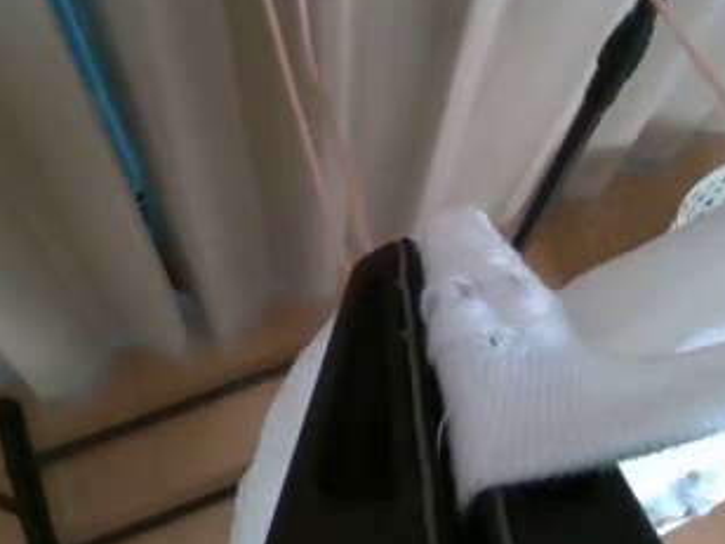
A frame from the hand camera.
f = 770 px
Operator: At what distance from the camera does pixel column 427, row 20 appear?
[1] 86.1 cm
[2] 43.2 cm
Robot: [1]
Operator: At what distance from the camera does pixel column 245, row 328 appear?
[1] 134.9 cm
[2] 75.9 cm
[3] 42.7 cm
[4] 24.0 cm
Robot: [1]
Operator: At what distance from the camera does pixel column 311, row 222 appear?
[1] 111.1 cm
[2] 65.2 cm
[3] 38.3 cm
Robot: [1]
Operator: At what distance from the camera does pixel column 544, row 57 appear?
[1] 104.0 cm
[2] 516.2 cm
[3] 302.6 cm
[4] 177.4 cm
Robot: [1]
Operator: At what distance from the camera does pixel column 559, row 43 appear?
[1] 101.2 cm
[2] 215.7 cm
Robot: [1]
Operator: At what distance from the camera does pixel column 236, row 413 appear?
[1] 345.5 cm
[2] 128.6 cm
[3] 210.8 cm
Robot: [2]
